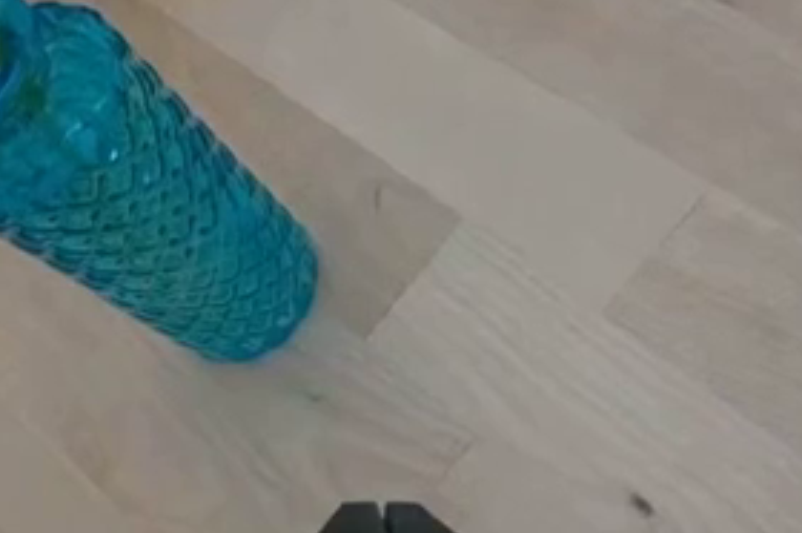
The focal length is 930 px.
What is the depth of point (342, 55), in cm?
31.5
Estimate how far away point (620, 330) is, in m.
0.256
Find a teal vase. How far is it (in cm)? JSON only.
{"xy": [75, 156], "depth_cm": 19.2}
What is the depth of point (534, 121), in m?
0.282
